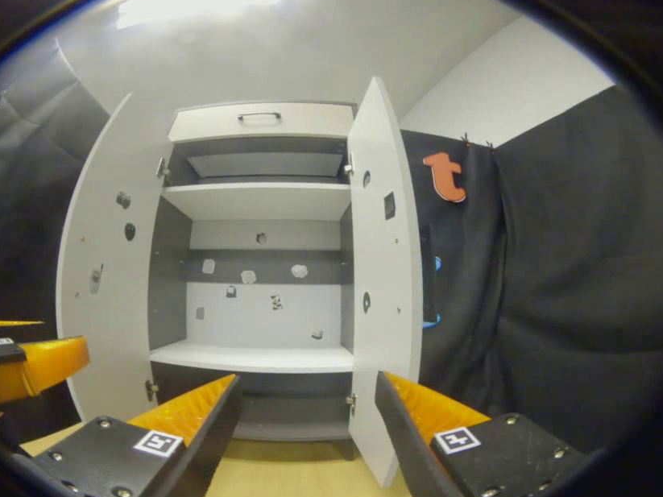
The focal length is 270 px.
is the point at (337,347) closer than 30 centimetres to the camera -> no
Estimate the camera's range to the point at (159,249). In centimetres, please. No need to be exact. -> Estimated at 59 centimetres.
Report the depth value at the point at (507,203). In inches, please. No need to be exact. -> Looks like 42 inches.
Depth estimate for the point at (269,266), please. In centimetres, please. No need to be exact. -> Roughly 86 centimetres from the viewpoint.
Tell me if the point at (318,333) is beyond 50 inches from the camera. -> no
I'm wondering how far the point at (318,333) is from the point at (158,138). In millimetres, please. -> About 848 millimetres apart.
